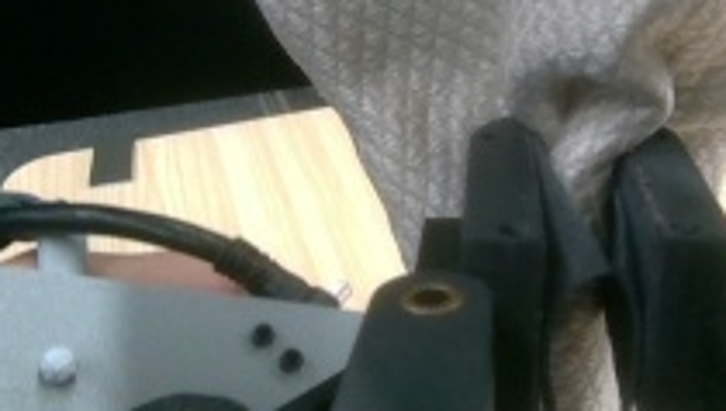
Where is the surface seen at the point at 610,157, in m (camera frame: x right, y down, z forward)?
(0.029, -0.006, 0.086)

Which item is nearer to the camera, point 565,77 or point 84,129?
point 565,77

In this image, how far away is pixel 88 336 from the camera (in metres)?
0.13

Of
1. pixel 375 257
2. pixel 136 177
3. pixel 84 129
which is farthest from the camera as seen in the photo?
pixel 84 129

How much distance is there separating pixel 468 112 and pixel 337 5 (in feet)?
0.07

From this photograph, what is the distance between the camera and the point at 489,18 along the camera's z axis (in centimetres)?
9.1

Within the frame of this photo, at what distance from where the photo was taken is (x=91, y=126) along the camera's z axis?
4.450ft

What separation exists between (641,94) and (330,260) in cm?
29.9

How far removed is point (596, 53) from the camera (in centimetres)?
8.2

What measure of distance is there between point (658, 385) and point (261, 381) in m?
0.08

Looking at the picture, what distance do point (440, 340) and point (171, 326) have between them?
8.5cm

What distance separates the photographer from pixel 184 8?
1.18 metres

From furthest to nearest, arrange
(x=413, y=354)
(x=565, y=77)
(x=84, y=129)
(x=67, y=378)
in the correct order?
(x=84, y=129) → (x=67, y=378) → (x=565, y=77) → (x=413, y=354)

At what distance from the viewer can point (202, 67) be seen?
1.27 m

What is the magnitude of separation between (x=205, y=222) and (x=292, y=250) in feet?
0.16

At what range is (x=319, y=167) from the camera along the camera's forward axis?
0.43 meters

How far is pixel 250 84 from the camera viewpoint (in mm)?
1316

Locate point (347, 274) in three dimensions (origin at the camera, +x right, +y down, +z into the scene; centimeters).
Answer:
(-0.6, 3.2, 36.9)

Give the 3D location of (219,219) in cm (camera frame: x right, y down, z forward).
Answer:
(-7.0, 0.6, 40.4)

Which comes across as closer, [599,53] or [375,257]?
[599,53]

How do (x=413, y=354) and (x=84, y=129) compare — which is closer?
(x=413, y=354)

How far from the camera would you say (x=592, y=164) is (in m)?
0.09
